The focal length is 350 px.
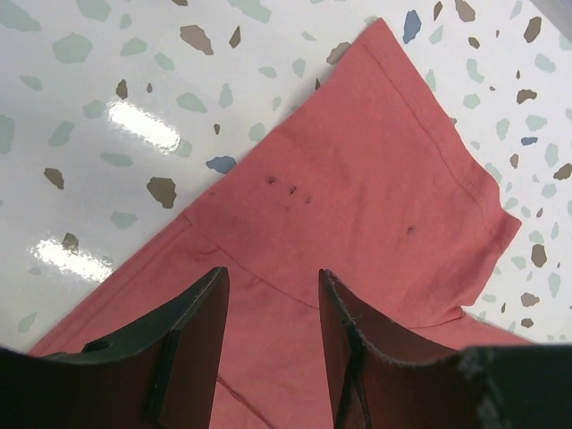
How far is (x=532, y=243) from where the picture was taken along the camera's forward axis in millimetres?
282

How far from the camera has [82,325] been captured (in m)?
0.20

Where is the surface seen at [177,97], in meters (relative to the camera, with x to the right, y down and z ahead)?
(-0.065, -0.068, 0.198)

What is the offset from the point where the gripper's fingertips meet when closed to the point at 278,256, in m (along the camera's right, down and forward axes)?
(0.000, 0.001, 0.077)

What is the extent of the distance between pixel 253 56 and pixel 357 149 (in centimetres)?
8.7

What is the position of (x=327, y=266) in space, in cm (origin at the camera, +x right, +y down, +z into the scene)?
(2.4, 3.3, 23.6)

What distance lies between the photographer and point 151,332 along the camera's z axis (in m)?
0.08

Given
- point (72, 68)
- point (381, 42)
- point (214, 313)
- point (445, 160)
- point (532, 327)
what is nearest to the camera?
point (214, 313)

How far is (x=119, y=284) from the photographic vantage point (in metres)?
0.20

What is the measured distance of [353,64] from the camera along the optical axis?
221 mm

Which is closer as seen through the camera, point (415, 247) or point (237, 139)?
point (237, 139)

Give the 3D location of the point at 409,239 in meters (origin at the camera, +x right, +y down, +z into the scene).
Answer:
(0.085, 0.016, 0.250)

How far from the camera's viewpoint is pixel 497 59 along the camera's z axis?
0.25 meters

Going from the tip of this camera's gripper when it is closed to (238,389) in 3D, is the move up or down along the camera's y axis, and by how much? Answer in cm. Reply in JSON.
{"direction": "down", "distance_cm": 9.0}

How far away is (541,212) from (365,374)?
29.2 cm

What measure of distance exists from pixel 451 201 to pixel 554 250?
0.12 metres

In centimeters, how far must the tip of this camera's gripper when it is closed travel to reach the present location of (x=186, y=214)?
8.4

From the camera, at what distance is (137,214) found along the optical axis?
201mm

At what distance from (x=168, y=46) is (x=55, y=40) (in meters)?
0.06

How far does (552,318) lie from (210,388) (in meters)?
0.32

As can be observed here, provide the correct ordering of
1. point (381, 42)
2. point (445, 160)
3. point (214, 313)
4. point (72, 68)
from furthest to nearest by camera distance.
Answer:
point (445, 160) > point (381, 42) > point (72, 68) > point (214, 313)

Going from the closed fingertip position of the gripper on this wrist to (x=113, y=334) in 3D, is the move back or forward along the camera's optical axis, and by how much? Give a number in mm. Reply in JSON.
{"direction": "back", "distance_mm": 69}

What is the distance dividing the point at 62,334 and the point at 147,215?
8.4 centimetres

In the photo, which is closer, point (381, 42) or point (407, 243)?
point (381, 42)

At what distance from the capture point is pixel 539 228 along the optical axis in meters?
0.28

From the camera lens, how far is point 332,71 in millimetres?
219

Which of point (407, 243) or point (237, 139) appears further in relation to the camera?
point (407, 243)
